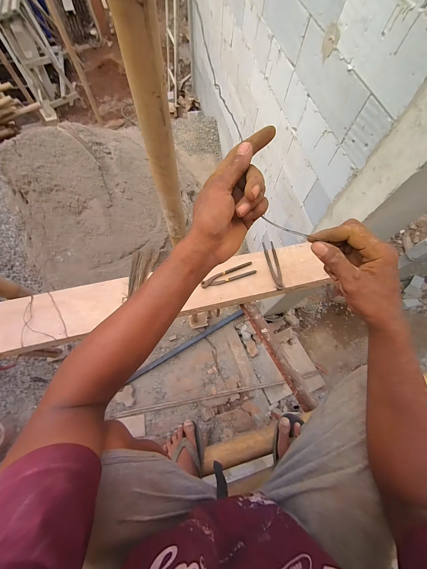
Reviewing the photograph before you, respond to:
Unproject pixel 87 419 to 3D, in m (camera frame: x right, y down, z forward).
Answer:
(-0.152, 0.162, 0.261)

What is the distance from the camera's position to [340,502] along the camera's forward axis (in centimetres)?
33.6

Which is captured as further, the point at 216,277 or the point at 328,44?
the point at 328,44

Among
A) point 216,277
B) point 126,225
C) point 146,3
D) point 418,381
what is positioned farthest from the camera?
point 126,225

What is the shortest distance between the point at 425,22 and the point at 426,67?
0.12 m

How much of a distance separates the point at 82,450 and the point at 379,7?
1488mm

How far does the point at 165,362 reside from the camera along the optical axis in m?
2.60

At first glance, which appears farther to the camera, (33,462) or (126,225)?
(126,225)

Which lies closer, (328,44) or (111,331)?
(111,331)

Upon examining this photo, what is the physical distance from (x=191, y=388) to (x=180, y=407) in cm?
22.3

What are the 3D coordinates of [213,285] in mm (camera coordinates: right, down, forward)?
(1, 3, 843)

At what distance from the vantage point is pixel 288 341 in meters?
2.68

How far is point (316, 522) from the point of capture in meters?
0.33

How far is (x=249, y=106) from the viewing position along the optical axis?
2.15 meters

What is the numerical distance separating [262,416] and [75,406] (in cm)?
254.4

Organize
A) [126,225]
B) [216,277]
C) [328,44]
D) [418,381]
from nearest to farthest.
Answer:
[418,381] → [216,277] → [328,44] → [126,225]

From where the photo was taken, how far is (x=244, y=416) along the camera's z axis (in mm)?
2303

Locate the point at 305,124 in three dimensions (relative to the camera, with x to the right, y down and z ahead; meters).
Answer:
(0.550, -0.963, 1.304)

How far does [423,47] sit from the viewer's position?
0.68 meters

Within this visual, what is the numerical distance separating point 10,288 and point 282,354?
3.892ft

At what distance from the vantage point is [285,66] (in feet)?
4.66

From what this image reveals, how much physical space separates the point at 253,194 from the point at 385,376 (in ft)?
0.95

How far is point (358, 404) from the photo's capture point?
0.35m
